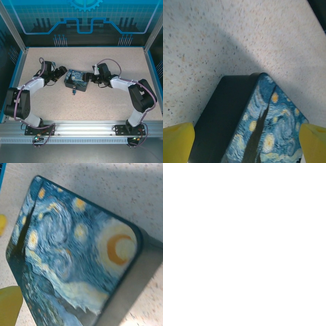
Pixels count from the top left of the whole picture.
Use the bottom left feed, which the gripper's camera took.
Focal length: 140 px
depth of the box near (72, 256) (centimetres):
11.8
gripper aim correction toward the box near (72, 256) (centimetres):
1.7 left, 0.8 up
